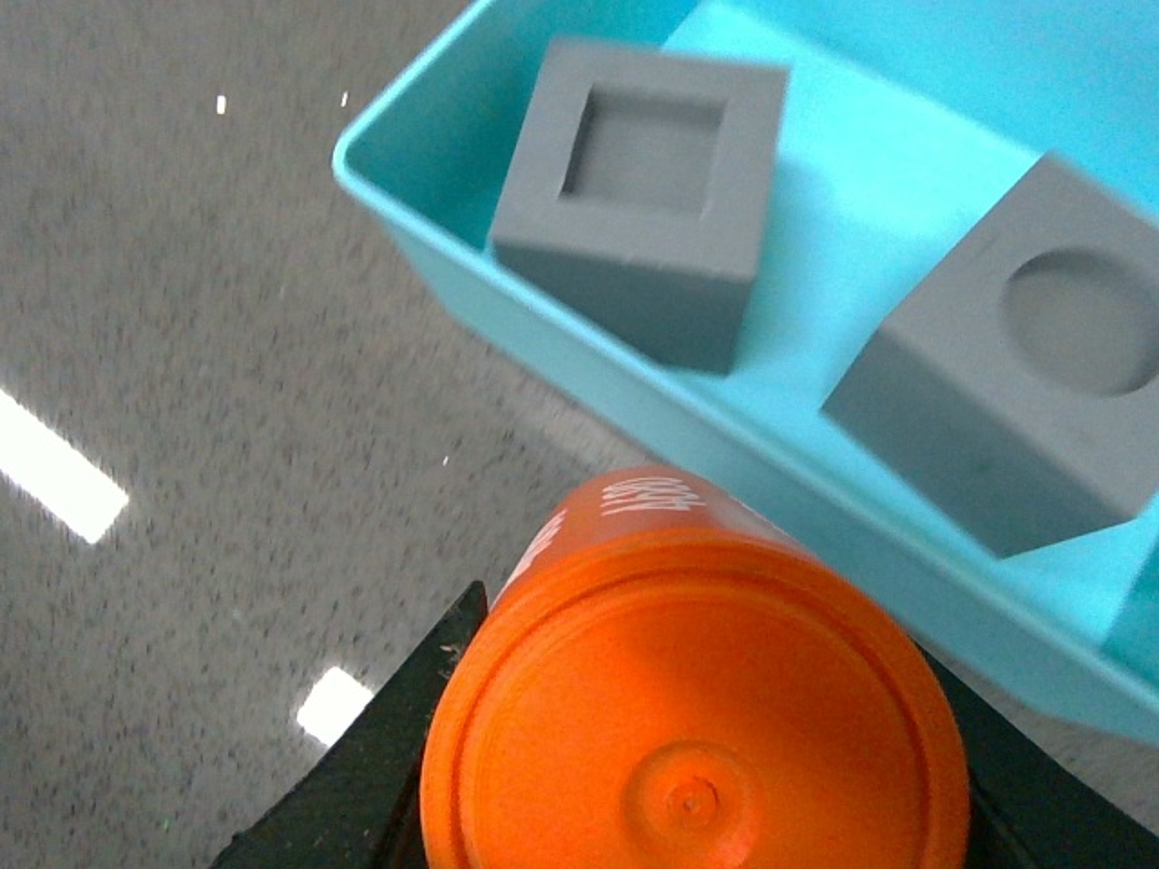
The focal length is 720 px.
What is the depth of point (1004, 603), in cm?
17.9
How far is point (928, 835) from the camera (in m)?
0.060
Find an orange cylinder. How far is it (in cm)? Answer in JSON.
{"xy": [674, 696], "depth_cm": 5.9}
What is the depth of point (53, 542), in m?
0.304
